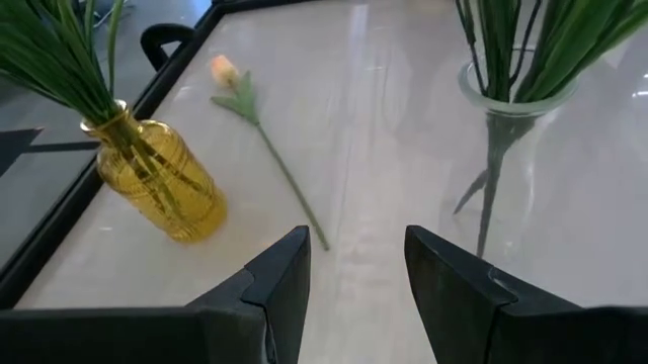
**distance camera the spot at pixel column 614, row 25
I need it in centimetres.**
10.7cm

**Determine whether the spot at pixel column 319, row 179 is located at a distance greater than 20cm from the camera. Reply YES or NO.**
YES

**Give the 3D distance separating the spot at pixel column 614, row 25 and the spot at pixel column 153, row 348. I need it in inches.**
5.9in

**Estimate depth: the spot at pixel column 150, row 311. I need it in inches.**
1.4in

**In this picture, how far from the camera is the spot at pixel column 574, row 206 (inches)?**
10.0in

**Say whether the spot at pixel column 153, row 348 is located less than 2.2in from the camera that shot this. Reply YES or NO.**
YES

